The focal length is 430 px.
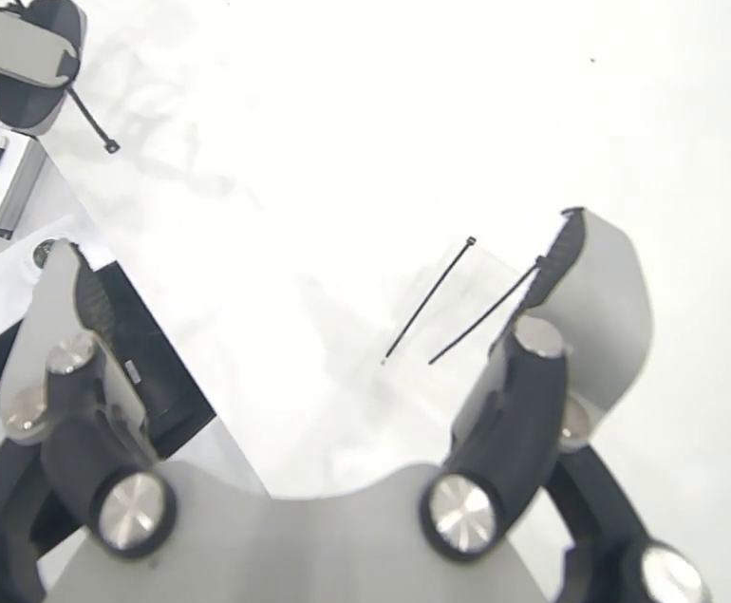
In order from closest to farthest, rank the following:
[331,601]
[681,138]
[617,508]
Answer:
[331,601]
[617,508]
[681,138]

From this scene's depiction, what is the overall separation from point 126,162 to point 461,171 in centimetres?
26.4

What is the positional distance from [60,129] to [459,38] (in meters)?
0.34

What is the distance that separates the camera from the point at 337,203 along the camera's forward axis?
302 millimetres

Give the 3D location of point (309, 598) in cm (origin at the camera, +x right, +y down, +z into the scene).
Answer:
(-0.8, 3.6, 6.2)

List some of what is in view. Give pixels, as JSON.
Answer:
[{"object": "black zip tie", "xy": [91, 122]}]

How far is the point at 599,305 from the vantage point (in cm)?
8.6

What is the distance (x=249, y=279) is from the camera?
12.01 inches

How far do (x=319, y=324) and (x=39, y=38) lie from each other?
0.22 m

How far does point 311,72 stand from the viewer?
0.30 meters

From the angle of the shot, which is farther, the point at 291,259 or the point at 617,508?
the point at 291,259

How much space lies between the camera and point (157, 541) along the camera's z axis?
2.44 inches

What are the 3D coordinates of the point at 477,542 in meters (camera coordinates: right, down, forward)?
(0.014, 0.030, 0.065)

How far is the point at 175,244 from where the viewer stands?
310mm

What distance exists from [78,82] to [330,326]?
29.8 centimetres

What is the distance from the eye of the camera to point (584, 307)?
86mm

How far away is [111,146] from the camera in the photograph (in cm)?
31.1
